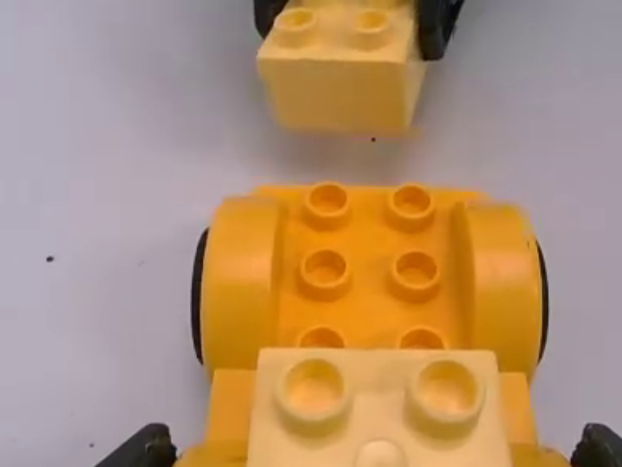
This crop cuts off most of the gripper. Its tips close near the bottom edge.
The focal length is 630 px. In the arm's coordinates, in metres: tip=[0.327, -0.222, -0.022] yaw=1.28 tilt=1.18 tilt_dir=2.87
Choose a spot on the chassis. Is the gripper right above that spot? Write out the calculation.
Chassis: at (366, 272)
Spot straight below the gripper: (366, 463)
Gap right in the image: about 0.000 m
Gap up in the image: about 0.034 m
Image right, in the arm's axes = (cos(yaw), sin(yaw)) = (cos(1.28), sin(1.28)) = (0.287, 0.958)
Image up, in the arm's axes = (-sin(yaw), cos(yaw)) = (-0.958, 0.287)
Move = gap right * image right + gap up * image up = 0.000 * (0.287, 0.958) + 0.034 * (-0.958, 0.287) = (-0.033, 0.010) m
New position = tip + move = (0.327, -0.222) + (-0.033, 0.010) = (0.294, -0.212) m
Distance to move = sqrt((-0.033)^2 + 0.010^2) = 0.034 m
Lined up (within 0.02 m)? 0.034 >= 0.02, so no
